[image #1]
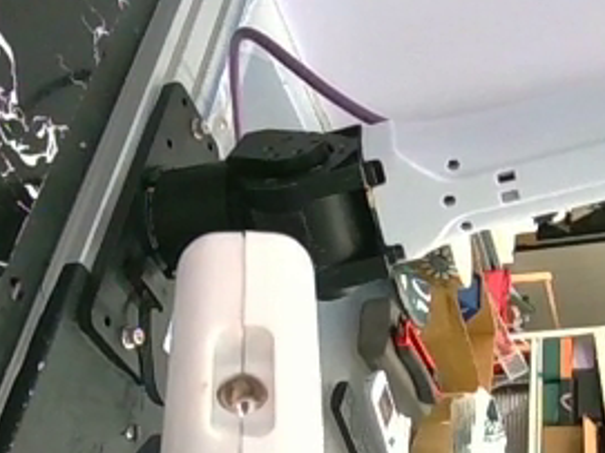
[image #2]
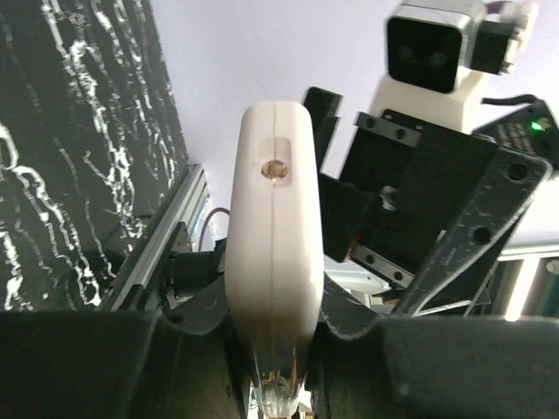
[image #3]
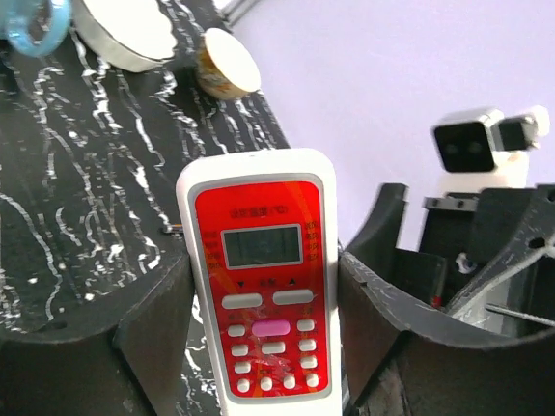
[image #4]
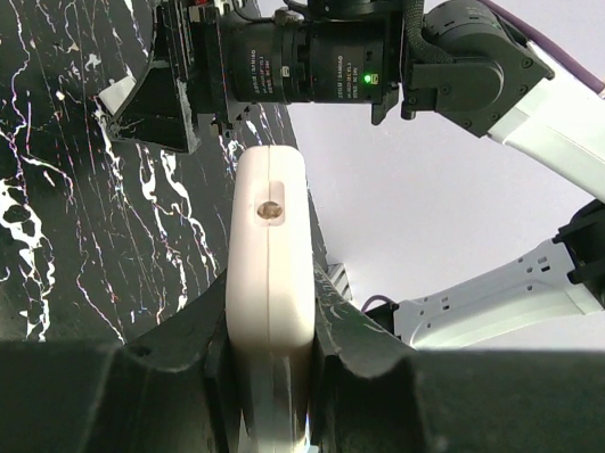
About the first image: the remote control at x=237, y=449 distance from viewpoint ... 8.4 centimeters
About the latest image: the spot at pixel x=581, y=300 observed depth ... 41.3 centimeters
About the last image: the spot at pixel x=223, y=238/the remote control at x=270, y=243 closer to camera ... the remote control at x=270, y=243
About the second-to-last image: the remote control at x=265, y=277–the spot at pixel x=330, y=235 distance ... 2.7 centimeters
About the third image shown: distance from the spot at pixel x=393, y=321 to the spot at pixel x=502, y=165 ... 23.1 centimeters
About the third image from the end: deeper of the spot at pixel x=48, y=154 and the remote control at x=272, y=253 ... the spot at pixel x=48, y=154
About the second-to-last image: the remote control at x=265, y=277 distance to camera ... 13.1 centimeters
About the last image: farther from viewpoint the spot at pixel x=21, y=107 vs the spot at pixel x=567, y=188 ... the spot at pixel x=567, y=188
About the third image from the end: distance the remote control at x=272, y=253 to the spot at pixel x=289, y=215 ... 0.8 centimeters
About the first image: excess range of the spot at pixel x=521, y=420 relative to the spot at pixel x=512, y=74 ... 301.7 centimeters
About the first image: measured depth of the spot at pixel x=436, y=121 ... 46.4 centimeters
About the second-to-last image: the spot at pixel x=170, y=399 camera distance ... 10.8 centimeters
